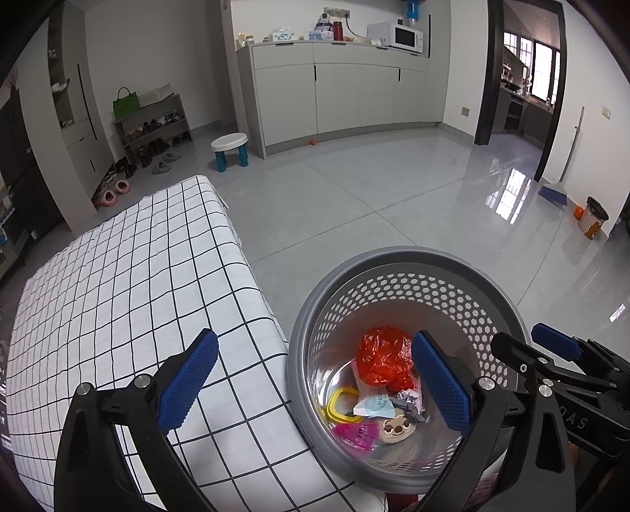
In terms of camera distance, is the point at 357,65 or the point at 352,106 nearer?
the point at 357,65

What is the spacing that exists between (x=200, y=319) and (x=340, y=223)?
860mm

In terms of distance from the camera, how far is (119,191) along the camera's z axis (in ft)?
4.822

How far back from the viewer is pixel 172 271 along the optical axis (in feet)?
0.982

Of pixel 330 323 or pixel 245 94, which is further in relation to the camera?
pixel 245 94

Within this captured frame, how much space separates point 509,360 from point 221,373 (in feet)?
0.787

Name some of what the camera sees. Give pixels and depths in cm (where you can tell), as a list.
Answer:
- broom (555, 193)
- white black-grid cloth (118, 295): 27.3 cm
- grey perforated waste basket (410, 256): 27.4 cm
- small white stool (230, 141): 135.7 cm
- crumpled red plastic bag (384, 357): 31.0 cm

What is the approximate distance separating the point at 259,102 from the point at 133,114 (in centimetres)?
180.8

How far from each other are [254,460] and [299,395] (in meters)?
0.077

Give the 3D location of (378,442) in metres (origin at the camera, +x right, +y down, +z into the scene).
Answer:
(0.108, 0.306, 0.322)

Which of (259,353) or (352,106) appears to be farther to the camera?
(352,106)

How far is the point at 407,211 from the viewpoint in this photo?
3.552 ft

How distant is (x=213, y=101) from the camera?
7.165 feet

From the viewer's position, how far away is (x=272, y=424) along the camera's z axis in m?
0.173

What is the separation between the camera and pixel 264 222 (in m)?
1.080

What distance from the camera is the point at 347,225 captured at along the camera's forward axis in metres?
1.027

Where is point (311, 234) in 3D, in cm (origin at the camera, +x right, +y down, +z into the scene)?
(-1.7, -12.2, 100.3)

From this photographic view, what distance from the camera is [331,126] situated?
1.628m
